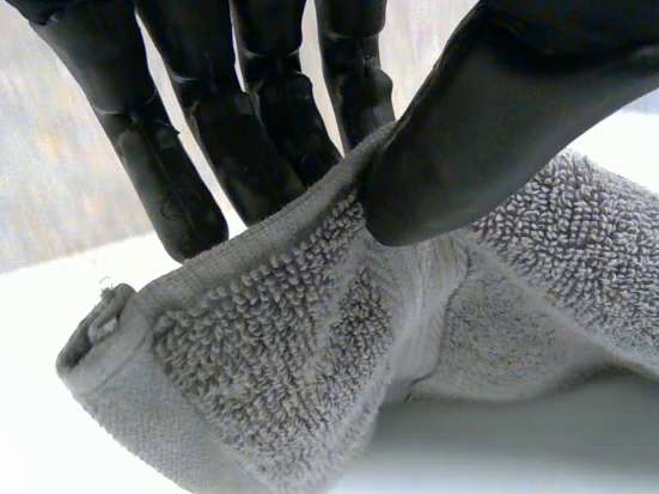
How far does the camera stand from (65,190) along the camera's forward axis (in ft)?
1.955

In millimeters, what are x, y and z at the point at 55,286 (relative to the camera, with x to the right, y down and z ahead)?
(-327, 47, 561)

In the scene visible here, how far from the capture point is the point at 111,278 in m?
0.561

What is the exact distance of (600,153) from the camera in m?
0.723

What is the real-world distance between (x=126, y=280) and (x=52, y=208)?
0.503ft

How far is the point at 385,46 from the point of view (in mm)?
702

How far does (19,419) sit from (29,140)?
354 millimetres

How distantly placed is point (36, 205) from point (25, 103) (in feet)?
0.400

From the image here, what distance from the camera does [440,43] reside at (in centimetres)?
73.7

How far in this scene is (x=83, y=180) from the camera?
0.600m

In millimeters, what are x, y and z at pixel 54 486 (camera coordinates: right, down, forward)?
(-174, 152, 295)

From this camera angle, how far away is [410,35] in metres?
0.712

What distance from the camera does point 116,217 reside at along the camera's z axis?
63.1cm

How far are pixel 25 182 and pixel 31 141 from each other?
0.051m

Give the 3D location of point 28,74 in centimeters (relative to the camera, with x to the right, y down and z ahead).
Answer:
(-34.6, -19.8, 54.2)

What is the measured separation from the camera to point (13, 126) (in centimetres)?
55.3

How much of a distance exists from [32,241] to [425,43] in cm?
62.2
